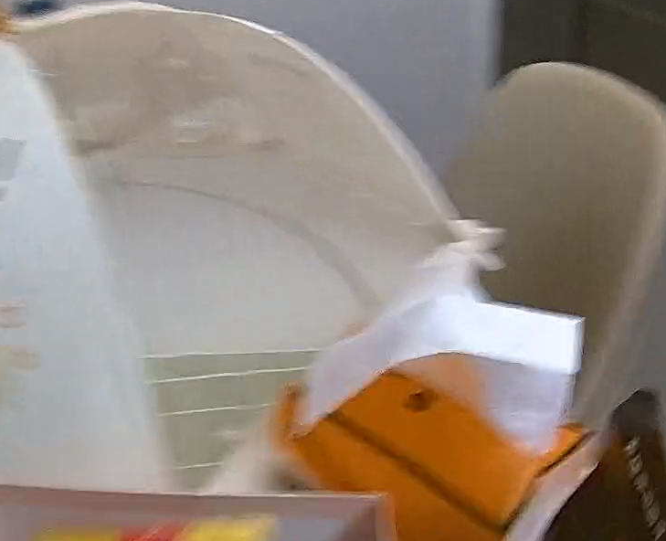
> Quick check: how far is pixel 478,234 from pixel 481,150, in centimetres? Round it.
approx. 45 centimetres
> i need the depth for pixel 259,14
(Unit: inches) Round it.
approx. 69 inches
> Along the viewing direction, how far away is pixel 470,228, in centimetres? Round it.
approx. 62 centimetres
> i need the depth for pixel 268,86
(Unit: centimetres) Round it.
approx. 53 centimetres
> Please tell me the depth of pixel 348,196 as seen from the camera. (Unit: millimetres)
approx. 568 millimetres
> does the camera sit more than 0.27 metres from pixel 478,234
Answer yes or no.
yes
